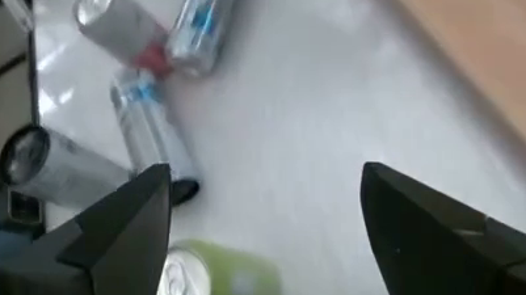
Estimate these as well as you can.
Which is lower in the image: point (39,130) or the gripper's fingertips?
The gripper's fingertips
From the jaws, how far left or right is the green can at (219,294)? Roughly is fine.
Left: 2 cm
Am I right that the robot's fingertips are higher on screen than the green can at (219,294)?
Yes
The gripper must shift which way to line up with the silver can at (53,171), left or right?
Left
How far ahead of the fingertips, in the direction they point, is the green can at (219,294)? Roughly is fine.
12 cm
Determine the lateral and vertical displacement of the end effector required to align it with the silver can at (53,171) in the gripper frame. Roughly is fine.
Left: 16 cm; down: 11 cm
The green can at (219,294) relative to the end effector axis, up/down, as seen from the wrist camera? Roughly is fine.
Down: 15 cm
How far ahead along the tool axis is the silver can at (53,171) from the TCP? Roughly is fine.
21 cm
